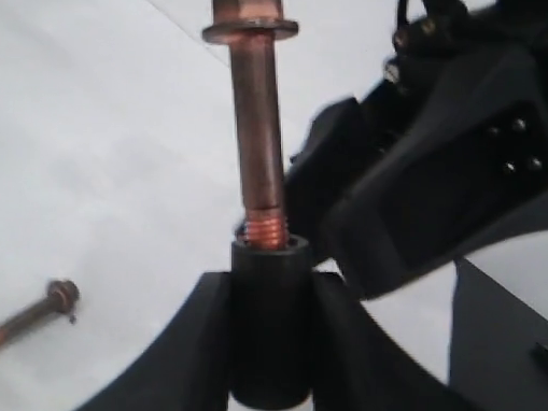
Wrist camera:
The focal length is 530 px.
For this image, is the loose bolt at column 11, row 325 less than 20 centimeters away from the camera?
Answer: no
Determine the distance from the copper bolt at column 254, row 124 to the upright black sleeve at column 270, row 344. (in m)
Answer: 0.043 meters
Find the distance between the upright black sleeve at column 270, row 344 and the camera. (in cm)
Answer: 10.4 centimeters
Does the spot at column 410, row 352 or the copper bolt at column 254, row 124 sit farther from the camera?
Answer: the spot at column 410, row 352
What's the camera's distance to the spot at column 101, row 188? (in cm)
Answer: 38.3 centimeters
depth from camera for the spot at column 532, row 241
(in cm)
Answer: 65.7 centimeters
